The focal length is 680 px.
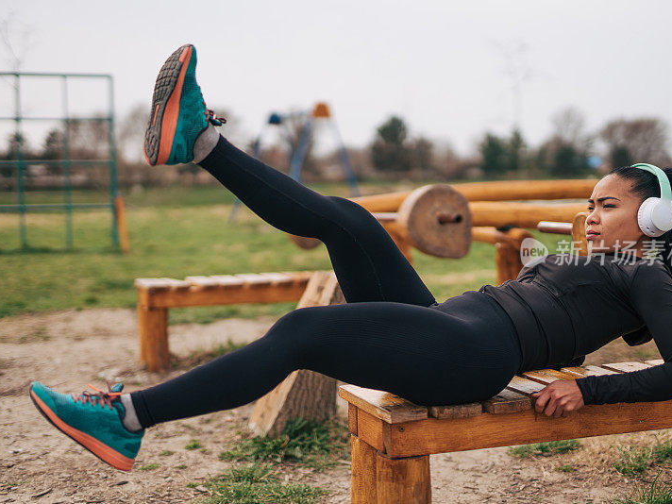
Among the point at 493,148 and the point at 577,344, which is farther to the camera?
the point at 493,148

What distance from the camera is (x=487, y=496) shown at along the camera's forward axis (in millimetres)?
2863

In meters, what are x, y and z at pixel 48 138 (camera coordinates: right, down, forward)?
(-5.55, -2.20, 13.33)

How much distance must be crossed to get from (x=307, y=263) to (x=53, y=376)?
19.0 ft

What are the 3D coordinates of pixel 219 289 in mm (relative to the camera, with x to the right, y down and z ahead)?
(-814, 260, 4790)

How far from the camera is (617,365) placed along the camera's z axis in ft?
8.11

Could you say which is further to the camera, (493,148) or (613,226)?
(493,148)

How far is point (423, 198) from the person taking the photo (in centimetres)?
431

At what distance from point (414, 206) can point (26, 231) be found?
1237 centimetres

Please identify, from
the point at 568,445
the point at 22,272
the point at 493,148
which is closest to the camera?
the point at 568,445

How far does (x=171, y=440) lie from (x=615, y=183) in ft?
8.23

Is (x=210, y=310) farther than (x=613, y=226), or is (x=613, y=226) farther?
(x=210, y=310)

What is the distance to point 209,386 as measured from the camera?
1753 mm

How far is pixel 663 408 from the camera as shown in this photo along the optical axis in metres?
2.18

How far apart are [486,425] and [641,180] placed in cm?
93

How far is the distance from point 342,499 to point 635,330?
53.7 inches

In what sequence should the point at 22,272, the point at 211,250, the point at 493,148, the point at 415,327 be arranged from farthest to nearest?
1. the point at 493,148
2. the point at 211,250
3. the point at 22,272
4. the point at 415,327

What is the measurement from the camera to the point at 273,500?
2.76 meters

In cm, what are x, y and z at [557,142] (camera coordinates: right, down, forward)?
(546, -271, 1672)

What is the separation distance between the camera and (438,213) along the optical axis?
4.33 metres

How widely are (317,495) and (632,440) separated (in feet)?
5.36

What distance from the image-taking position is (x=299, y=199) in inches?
81.5

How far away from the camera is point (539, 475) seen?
307 centimetres
